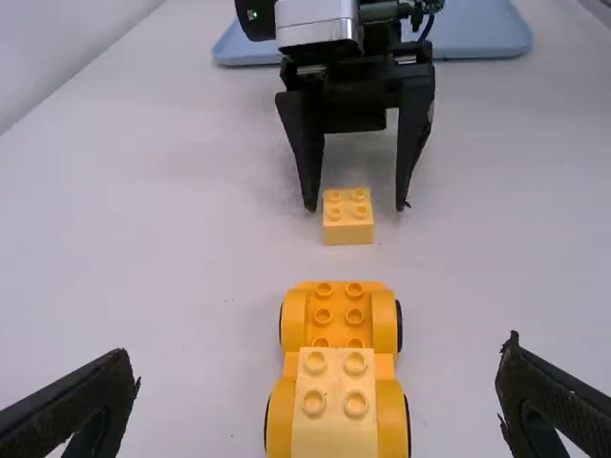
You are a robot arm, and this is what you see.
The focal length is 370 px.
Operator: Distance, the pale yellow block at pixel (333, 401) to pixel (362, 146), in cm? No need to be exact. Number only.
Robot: 23
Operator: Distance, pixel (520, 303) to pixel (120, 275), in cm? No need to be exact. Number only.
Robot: 25
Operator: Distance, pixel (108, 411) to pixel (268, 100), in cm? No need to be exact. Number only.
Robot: 36
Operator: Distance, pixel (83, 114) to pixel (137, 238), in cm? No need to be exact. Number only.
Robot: 24
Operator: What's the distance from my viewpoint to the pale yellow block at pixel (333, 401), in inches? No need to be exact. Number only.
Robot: 6
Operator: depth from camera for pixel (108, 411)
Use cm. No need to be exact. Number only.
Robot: 8
